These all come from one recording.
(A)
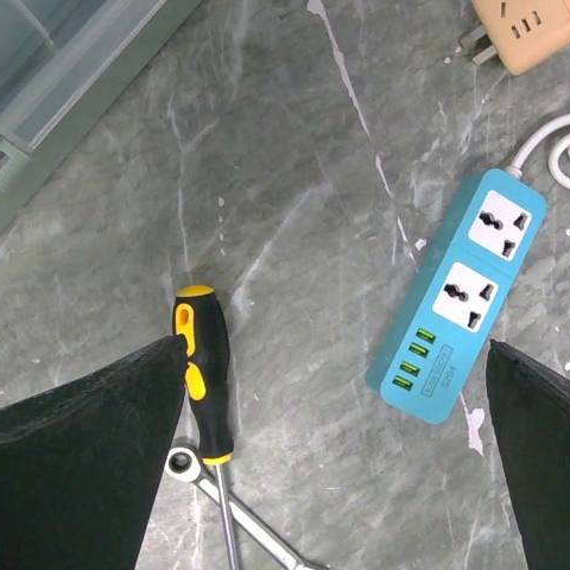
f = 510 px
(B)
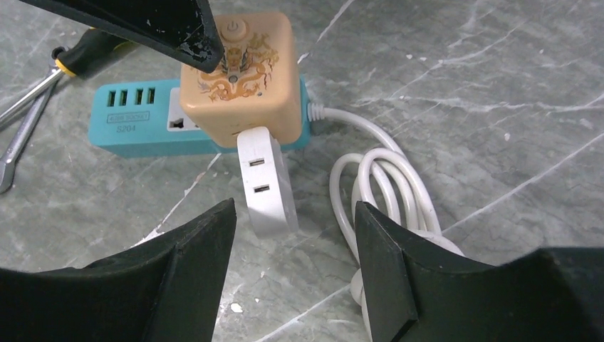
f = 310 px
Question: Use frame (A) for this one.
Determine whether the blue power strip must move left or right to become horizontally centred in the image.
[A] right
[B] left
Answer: [B] left

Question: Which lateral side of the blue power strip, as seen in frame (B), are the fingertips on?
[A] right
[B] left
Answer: [A] right

